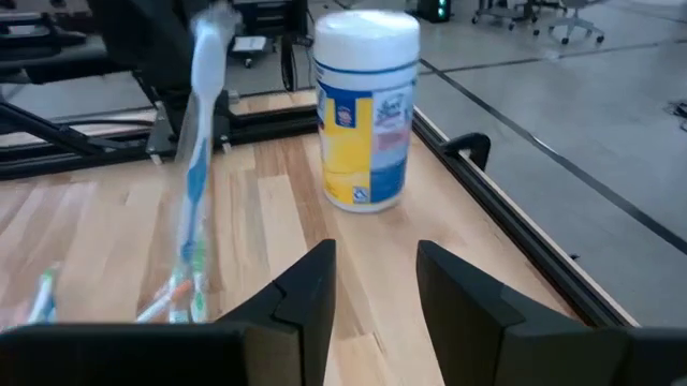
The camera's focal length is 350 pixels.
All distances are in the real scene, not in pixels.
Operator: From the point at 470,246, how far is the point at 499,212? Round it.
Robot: Just about 6 centimetres.
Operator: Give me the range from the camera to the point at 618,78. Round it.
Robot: About 289 centimetres.
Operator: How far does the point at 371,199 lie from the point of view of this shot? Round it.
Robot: It's roughly 42 centimetres from the lens.
